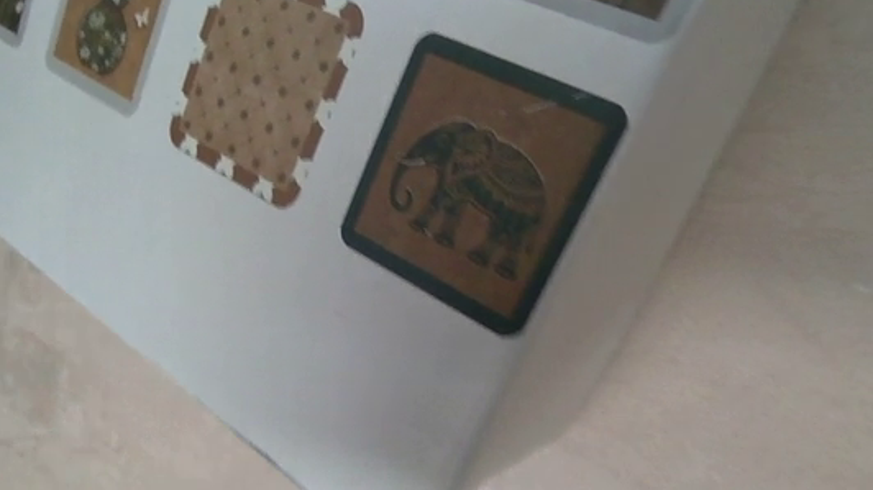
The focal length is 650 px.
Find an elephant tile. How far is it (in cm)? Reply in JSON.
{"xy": [489, 159], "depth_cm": 10.3}
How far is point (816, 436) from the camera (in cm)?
15.6
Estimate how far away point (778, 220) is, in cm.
15.9
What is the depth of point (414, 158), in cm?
11.0
